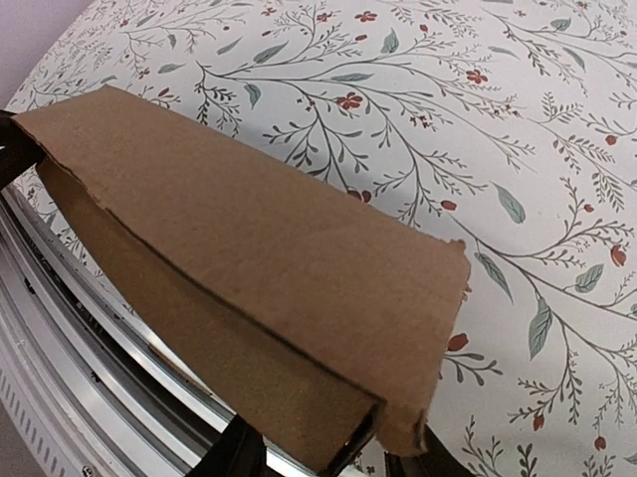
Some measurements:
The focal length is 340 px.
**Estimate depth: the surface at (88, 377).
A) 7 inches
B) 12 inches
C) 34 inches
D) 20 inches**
A)

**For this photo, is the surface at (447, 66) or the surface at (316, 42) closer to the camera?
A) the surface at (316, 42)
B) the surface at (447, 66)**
B)

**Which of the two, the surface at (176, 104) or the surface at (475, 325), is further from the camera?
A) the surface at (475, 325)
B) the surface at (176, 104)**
B)

